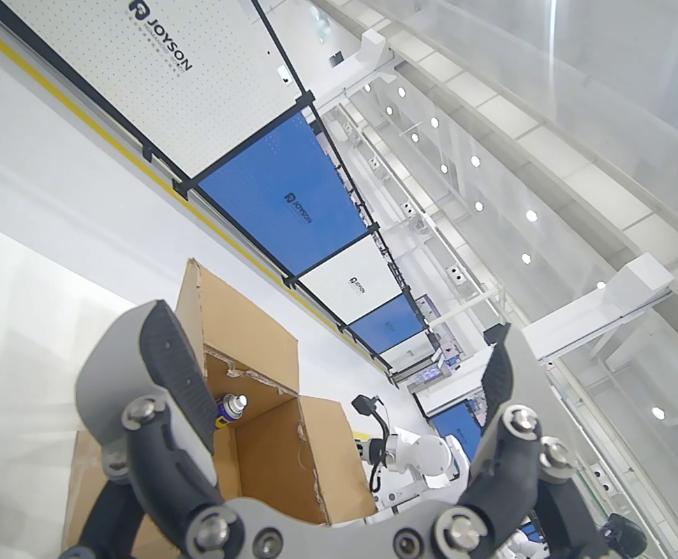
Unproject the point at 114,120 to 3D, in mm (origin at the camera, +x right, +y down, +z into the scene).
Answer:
(-1443, -1023, 2152)

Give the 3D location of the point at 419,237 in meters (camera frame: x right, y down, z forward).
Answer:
(1.799, -0.931, 7.578)

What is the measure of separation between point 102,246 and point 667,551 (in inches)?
368.38

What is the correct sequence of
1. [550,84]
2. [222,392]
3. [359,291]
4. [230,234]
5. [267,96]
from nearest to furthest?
[222,392] → [267,96] → [230,234] → [359,291] → [550,84]

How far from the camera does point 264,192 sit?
2.821m

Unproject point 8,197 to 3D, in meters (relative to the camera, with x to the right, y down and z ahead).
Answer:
(-1.221, -0.309, 1.187)

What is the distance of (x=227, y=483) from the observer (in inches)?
21.67

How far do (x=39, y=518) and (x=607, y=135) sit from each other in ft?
21.555

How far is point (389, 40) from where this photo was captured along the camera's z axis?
7.301 metres

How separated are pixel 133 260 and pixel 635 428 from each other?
8472 millimetres

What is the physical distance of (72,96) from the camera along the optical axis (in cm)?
189.4

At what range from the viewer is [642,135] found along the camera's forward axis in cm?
433.1

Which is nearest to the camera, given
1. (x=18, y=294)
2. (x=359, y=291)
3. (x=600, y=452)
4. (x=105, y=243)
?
(x=18, y=294)

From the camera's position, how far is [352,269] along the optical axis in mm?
3944

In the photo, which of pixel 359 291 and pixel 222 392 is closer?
pixel 222 392

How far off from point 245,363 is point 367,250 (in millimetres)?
3353

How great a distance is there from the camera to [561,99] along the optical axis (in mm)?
5147

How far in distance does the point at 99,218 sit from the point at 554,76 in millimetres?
6217

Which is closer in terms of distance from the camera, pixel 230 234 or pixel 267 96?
pixel 267 96

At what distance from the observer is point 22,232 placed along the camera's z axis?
1.161 metres

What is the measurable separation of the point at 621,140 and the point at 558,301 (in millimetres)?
3206

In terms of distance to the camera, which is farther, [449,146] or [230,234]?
[449,146]

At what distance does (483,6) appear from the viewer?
5.415 m
